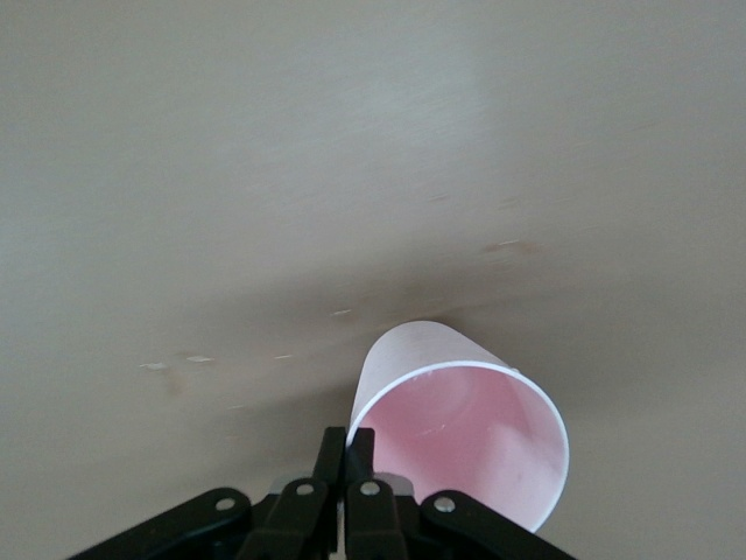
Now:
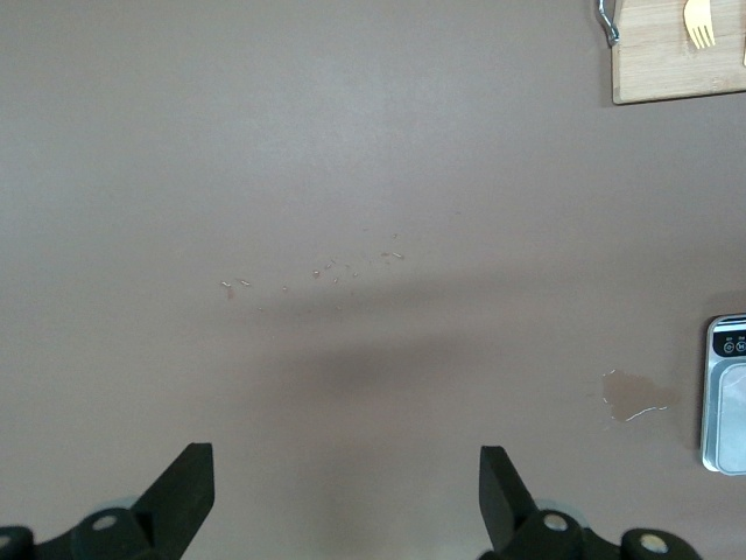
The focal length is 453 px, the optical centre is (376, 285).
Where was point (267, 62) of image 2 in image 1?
out of view
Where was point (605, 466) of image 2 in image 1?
out of view
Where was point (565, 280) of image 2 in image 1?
out of view
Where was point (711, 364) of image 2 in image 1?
out of view
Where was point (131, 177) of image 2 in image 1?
out of view
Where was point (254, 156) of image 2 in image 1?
[159, 84]
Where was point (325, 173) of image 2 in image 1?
[324, 93]
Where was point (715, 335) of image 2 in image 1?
out of view
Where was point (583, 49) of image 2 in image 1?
out of view
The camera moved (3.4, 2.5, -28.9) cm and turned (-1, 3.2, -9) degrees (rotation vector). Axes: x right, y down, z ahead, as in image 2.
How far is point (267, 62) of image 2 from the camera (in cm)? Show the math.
In image 1: out of view, so can't triangulate
Depth by eye ≈ 47.9 cm
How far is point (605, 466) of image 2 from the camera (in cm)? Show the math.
In image 1: out of view, so can't triangulate
Depth by eye ≈ 58.4 cm
